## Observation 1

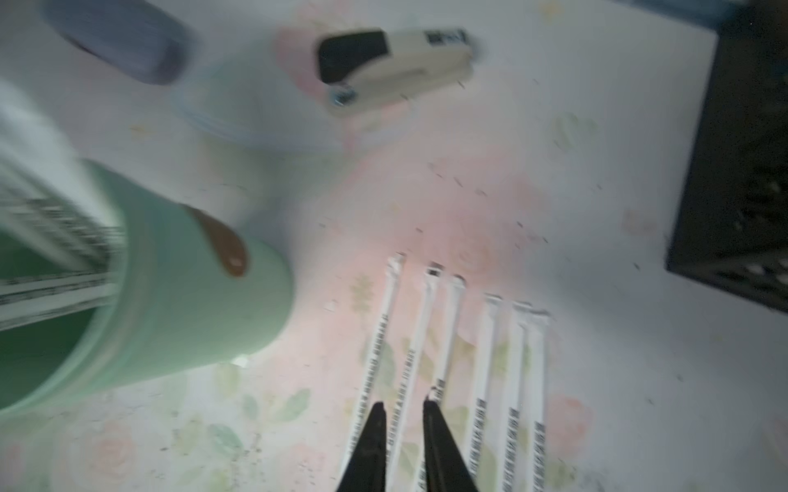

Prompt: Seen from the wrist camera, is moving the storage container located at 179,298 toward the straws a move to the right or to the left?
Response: right

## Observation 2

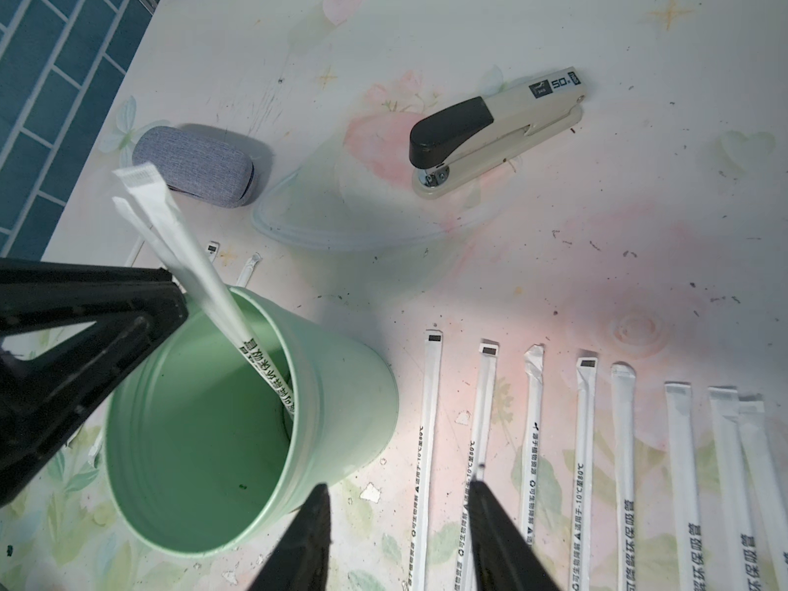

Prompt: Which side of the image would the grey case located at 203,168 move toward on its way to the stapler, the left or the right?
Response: right

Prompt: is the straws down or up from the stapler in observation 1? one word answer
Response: down

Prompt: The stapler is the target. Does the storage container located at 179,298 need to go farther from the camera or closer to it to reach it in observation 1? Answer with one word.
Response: farther

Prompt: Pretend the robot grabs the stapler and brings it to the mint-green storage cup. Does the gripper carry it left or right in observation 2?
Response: left

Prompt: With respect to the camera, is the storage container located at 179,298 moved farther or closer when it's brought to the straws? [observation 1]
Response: farther

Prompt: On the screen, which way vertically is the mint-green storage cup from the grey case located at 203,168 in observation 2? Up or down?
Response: down

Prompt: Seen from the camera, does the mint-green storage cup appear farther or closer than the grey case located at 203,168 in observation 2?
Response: closer

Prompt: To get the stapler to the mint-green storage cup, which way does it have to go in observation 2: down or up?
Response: down

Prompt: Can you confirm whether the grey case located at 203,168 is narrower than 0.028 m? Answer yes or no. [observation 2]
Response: no

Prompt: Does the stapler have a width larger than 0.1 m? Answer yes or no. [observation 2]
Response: no

